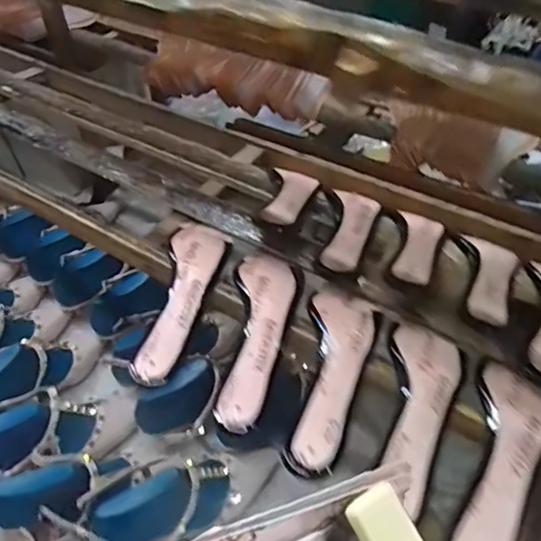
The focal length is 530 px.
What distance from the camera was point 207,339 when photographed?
845mm

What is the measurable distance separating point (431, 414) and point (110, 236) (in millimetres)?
388

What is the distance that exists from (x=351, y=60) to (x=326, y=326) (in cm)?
27.1

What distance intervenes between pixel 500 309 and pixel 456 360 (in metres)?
0.065

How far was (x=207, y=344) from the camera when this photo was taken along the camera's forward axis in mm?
846

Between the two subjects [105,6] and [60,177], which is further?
[60,177]

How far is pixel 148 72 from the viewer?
2.632ft

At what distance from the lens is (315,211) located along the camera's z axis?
643 mm

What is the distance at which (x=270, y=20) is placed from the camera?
323 mm

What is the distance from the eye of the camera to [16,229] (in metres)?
0.932

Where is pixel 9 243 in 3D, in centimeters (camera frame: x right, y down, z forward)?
(-46.5, -5.0, 95.1)

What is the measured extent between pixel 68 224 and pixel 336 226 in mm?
322

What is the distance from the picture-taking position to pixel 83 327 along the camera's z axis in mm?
890

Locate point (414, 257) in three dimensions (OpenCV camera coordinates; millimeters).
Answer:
(149, -14, 555)

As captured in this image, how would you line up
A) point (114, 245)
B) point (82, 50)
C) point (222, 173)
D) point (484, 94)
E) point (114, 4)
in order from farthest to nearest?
point (82, 50) > point (222, 173) > point (114, 245) > point (114, 4) > point (484, 94)

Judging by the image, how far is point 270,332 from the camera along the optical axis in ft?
1.722

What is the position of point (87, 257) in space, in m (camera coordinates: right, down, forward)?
(-0.293, -0.021, 0.850)

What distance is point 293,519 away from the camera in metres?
0.190

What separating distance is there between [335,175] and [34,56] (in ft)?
1.929

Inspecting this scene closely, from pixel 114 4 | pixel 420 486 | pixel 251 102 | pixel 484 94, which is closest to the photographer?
pixel 484 94

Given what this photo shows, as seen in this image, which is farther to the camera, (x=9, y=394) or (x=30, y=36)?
(x=30, y=36)

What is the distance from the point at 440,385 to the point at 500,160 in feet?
1.152

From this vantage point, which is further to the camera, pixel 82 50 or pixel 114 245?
pixel 82 50
